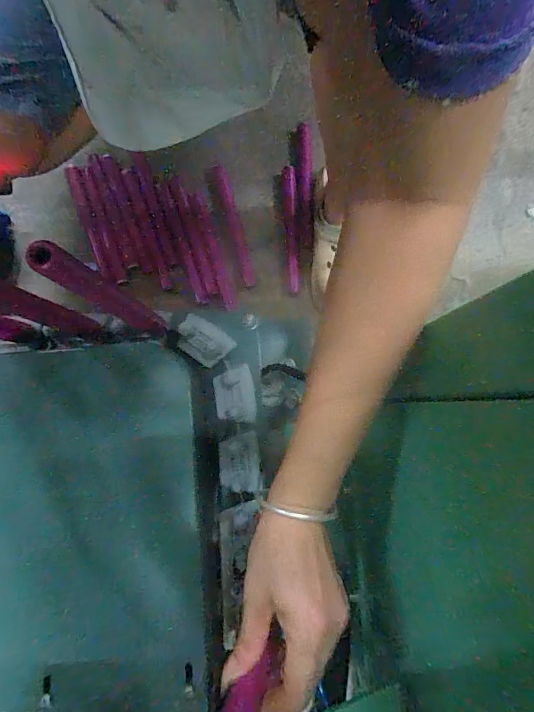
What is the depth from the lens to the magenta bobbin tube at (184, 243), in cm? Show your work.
Edge pixels: (160, 181), (203, 304)
True size across the view ≈ 20.5 cm
Size in the image = sqrt((203 - 160)^2 + (304 - 181)^2) = 130 px
Focal length ≈ 380 px
Depth = focal length * true size / size in the image = 380 * 20.5 / 130 = 59.9 cm
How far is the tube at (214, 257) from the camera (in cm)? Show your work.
Edge pixels: (192, 193), (230, 308)
True size across the view ≈ 19.1 cm
Size in the image = sqrt((230 - 192)^2 + (308 - 193)^2) = 121 px
Depth = focal length * true size / size in the image = 380 * 19.1 / 121 = 60.0 cm
